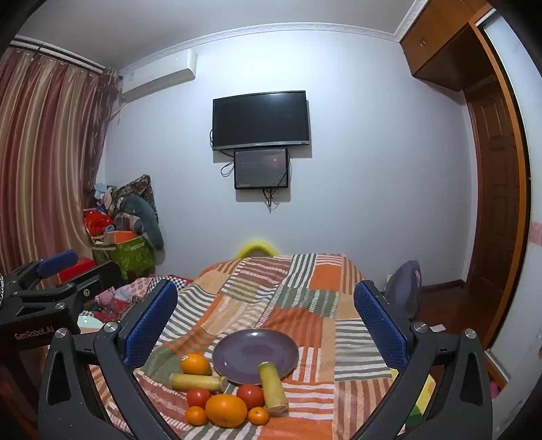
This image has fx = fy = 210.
Of the striped blanket near <305, 288> and the empty purple plate near <237, 352>, the one nearer the lens is the empty purple plate.
Going straight from the striped blanket near <305, 288> to the empty purple plate near <237, 352> covers 367 mm.
Of the surface at <380, 261> and the surface at <255, 273>, the camera is closer to the surface at <255, 273>.
Of the surface at <214, 304> and the surface at <363, 85>, the one nearer the lens is the surface at <214, 304>.
